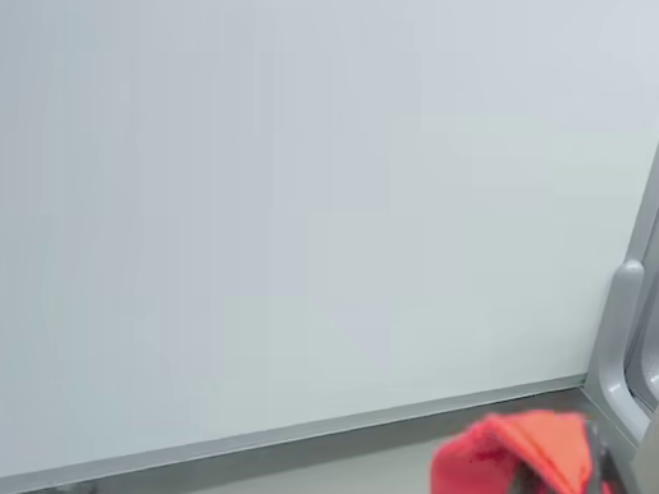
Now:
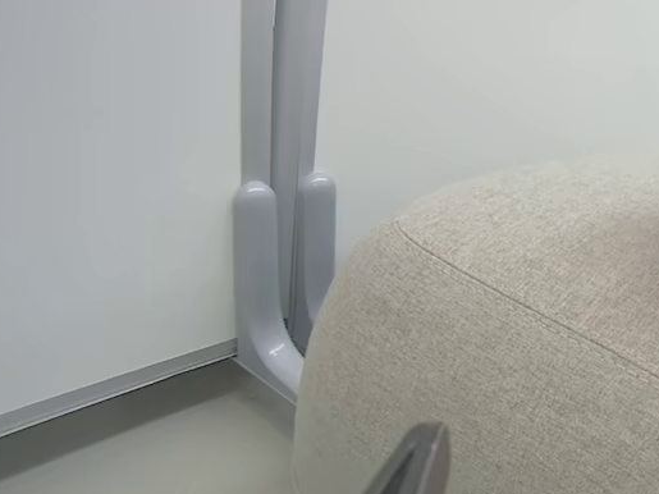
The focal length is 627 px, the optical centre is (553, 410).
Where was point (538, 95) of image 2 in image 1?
out of view
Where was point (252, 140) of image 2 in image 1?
[638, 229]
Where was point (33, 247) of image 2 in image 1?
[489, 292]
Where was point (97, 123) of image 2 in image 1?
[549, 214]
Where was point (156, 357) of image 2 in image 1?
[532, 378]
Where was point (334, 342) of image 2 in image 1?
out of view
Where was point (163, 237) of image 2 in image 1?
[562, 294]
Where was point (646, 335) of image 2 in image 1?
out of view
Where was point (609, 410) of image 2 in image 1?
out of view
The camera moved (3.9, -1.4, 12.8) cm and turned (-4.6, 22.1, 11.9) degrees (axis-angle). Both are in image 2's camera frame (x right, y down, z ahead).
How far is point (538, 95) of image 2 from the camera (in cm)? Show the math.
Same point in image 1: out of view, so can't triangulate
Depth ≈ 81.4 cm
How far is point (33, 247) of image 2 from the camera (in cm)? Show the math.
Same point in image 1: (489, 292)
Lens distortion: too large to triangulate
Depth ≈ 42.3 cm
